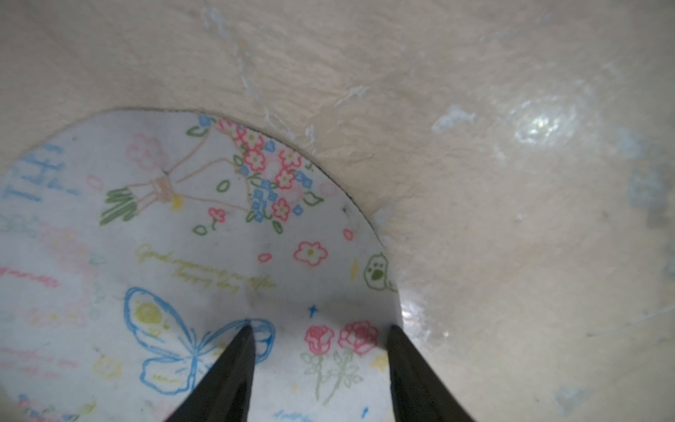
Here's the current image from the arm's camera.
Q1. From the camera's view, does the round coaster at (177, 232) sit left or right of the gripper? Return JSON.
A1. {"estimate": "left"}

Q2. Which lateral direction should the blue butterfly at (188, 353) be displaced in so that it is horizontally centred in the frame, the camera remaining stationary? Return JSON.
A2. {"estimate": "right"}

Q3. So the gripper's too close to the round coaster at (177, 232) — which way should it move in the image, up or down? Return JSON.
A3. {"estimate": "down"}

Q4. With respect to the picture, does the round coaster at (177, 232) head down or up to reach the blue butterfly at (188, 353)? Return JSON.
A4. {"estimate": "down"}

